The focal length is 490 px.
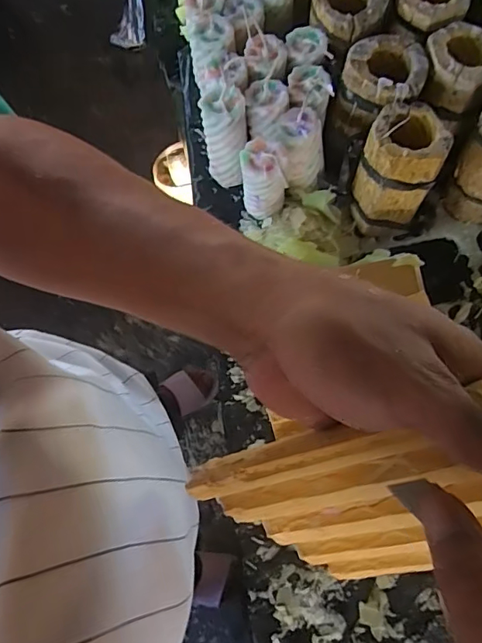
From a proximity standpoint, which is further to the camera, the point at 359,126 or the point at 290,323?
the point at 359,126

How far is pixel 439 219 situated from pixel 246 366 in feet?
1.894

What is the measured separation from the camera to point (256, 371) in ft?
0.738

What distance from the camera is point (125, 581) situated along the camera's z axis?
0.250 m

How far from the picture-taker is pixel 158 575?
277 millimetres

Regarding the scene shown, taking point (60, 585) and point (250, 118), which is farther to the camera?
point (250, 118)

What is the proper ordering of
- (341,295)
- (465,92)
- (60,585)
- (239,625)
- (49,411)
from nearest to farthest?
(341,295)
(60,585)
(49,411)
(465,92)
(239,625)

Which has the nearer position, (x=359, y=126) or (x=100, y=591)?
(x=100, y=591)

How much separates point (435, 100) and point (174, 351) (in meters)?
1.041

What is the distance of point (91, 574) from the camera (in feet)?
0.770

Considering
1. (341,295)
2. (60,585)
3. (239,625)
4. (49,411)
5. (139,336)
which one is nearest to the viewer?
(341,295)

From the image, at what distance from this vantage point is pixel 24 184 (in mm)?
267

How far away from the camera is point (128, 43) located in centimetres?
83.3

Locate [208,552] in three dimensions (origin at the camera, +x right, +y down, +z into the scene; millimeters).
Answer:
(-88, 615, 1320)

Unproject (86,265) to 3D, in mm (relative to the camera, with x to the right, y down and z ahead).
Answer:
(-84, -31, 268)

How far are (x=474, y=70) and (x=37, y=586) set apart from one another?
65.4cm

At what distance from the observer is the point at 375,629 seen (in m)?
0.551

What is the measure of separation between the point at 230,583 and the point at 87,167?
1.274m

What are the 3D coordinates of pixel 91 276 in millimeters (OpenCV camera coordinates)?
(-82, -25, 271)

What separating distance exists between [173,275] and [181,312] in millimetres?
20

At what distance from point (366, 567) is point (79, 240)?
0.286 meters

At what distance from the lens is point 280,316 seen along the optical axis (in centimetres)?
19.7

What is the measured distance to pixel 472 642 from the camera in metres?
0.171
